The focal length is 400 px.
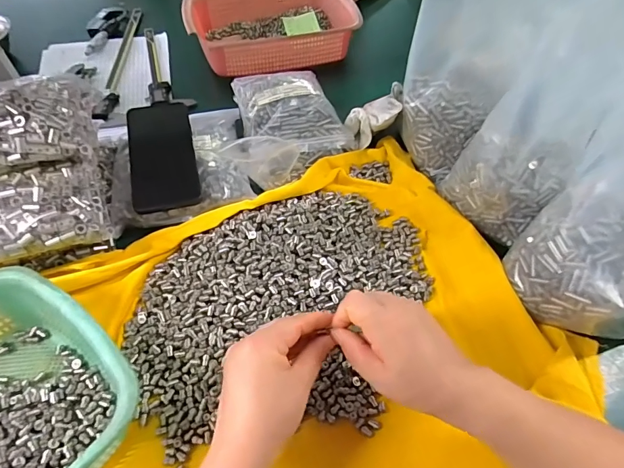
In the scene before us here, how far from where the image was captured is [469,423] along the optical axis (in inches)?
11.13

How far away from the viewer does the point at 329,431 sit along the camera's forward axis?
1.139 feet

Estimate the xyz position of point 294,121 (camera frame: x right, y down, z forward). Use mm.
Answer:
(-24, -154, 548)

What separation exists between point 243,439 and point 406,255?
10.91 inches

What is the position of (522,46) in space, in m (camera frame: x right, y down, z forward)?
(0.236, -0.210, 0.441)

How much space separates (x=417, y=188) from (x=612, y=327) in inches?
9.84

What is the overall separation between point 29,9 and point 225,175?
2.480ft

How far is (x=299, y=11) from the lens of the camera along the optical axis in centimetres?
81.2

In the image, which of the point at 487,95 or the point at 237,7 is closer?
the point at 487,95

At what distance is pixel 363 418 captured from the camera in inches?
13.85

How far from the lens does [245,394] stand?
10.84 inches

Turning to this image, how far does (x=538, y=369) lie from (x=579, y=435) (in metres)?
0.097

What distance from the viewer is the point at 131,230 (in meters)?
0.495

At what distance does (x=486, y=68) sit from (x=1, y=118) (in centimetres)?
52.9

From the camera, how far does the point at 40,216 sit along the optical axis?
384 mm

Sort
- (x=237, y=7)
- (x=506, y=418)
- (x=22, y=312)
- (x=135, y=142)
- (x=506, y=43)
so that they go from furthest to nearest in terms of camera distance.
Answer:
(x=237, y=7) > (x=135, y=142) > (x=506, y=43) > (x=22, y=312) > (x=506, y=418)

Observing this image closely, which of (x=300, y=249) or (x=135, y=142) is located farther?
(x=135, y=142)

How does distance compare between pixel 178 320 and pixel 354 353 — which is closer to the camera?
pixel 354 353

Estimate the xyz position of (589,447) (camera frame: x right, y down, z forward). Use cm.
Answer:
(19.3, 14.8, 27.1)

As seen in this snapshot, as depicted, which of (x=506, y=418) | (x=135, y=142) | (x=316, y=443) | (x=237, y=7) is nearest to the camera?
(x=506, y=418)

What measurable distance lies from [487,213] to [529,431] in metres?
0.234

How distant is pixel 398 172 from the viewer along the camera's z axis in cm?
54.0

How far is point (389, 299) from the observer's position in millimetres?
310
